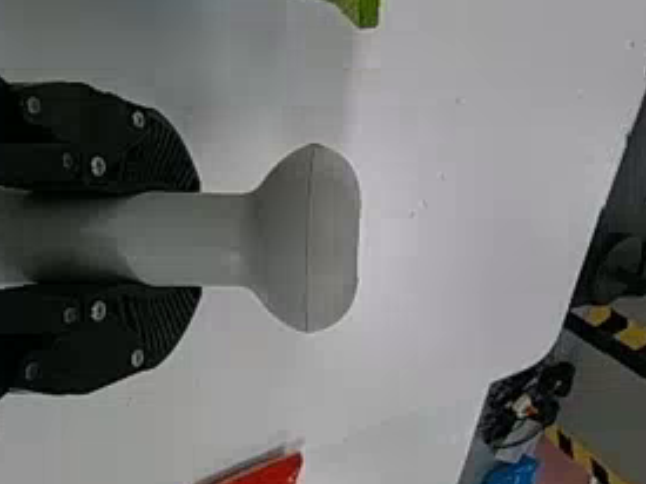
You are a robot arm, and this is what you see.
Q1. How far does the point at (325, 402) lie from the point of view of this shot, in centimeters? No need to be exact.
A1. 38

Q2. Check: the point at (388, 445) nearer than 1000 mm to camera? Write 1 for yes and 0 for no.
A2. 1

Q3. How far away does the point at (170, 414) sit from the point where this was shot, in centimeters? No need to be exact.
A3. 32

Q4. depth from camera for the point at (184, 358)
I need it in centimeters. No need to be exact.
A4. 31

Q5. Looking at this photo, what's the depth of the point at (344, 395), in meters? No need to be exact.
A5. 0.39

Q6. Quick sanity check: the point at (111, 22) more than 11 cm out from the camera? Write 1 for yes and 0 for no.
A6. 1

